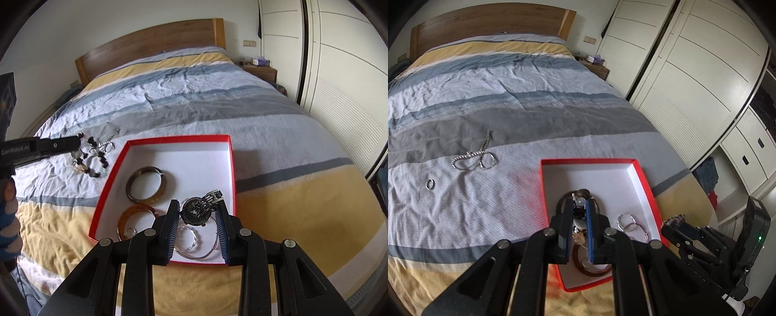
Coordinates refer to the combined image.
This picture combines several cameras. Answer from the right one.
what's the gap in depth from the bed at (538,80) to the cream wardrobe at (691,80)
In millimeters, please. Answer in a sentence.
The cream wardrobe at (691,80) sits 240 millimeters further back.
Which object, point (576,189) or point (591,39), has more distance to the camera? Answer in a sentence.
My answer is point (591,39).
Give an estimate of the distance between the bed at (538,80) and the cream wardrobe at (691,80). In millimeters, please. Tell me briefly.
Estimated: 1088 millimeters.
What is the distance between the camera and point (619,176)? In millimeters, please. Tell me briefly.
Close to 317 millimeters.
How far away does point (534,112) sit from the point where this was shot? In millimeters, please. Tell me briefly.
372 millimeters, roughly.
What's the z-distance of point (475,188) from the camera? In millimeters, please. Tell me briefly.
Looks like 206 millimeters.
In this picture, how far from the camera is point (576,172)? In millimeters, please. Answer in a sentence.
Point (576,172) sits about 288 millimeters away.
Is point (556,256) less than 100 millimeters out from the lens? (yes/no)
yes
